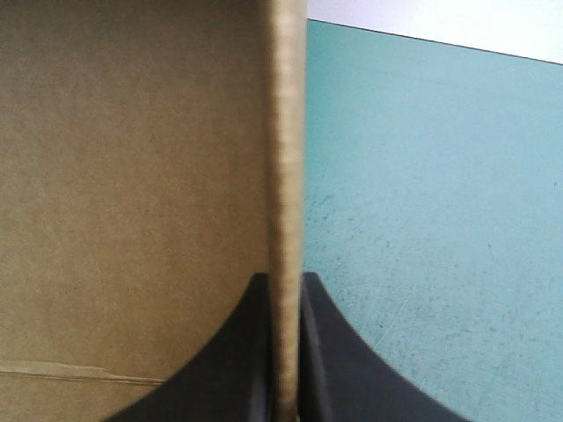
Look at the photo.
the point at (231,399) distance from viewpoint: 6.4 cm.
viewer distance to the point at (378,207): 40.1 cm.
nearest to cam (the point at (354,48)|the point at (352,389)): The point at (352,389).
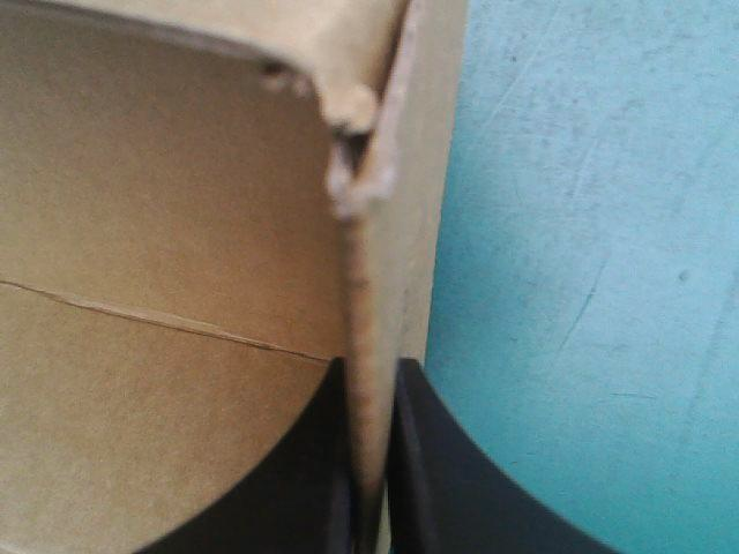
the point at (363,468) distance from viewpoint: 9.4 cm.
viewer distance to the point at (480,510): 6.8 cm.
